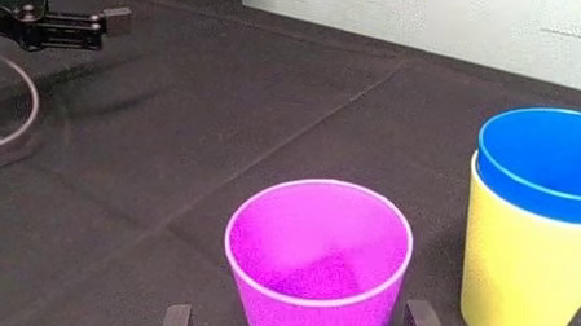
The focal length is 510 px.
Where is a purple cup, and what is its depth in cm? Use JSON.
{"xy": [317, 250], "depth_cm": 21.6}
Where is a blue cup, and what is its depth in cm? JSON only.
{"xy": [567, 166], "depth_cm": 21.6}
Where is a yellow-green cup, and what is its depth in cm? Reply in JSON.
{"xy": [533, 267], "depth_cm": 18.7}
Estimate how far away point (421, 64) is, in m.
0.478
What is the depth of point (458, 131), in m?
0.380
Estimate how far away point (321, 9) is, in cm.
90.5
